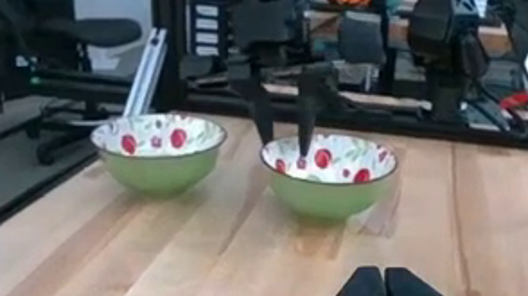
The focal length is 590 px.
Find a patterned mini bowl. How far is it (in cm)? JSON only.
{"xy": [329, 183], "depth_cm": 46.2}
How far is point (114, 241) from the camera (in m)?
0.461
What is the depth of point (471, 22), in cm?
69.9
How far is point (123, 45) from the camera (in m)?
2.662
